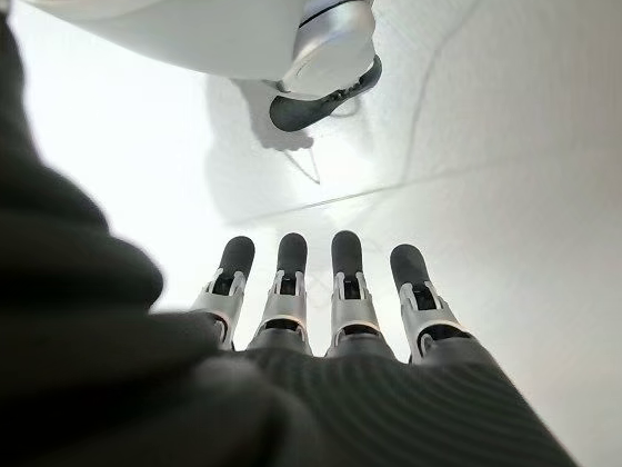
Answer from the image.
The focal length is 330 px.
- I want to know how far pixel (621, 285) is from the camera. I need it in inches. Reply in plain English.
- The range from the camera to pixel (621, 285) is 23.3 inches.
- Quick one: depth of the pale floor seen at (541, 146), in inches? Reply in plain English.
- In this image, the depth of the pale floor seen at (541, 146) is roughly 21.3 inches.
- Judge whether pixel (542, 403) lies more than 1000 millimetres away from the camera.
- no
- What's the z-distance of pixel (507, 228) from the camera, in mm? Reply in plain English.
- In camera coordinates, pixel (507, 228) has a depth of 572 millimetres.
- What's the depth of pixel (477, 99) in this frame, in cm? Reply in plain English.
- Pixel (477, 99) appears at a camera distance of 52.8 centimetres.
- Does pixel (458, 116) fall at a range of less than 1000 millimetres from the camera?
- yes
